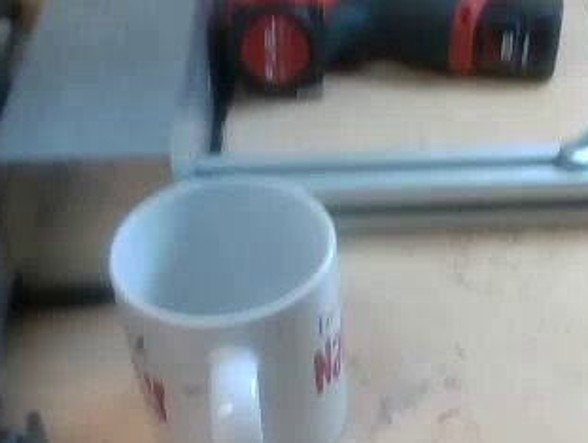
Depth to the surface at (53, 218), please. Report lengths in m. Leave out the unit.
0.511
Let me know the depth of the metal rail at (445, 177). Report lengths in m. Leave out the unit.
0.544
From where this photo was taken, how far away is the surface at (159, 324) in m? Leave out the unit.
0.396
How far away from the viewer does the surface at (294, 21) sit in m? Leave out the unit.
0.625
